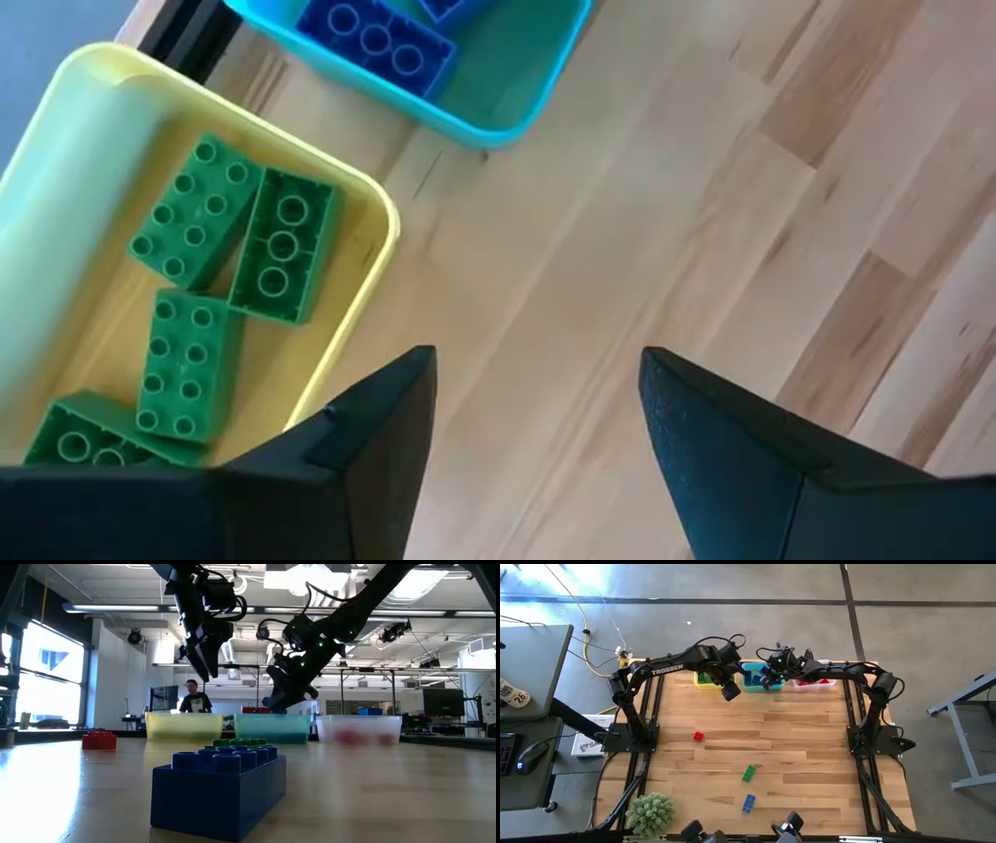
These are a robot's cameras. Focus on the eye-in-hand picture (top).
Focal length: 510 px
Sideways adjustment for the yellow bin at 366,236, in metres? left: 0.075 metres
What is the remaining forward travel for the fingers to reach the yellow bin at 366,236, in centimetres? 13.7 centimetres
